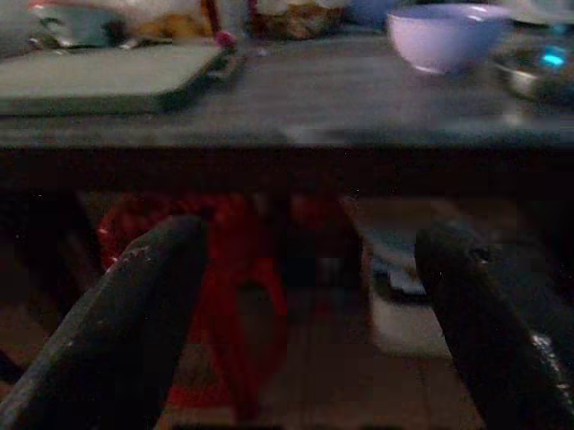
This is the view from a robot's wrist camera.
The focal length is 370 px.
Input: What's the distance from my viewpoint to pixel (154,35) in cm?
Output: approx. 57.7 centimetres
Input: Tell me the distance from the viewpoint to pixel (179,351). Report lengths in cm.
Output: approx. 8.2 centimetres
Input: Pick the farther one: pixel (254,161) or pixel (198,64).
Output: pixel (198,64)
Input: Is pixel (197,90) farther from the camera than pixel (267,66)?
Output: no
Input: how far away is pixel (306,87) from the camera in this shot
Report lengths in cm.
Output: approx. 41.9 centimetres
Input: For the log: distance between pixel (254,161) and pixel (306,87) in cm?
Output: approx. 15.2 centimetres
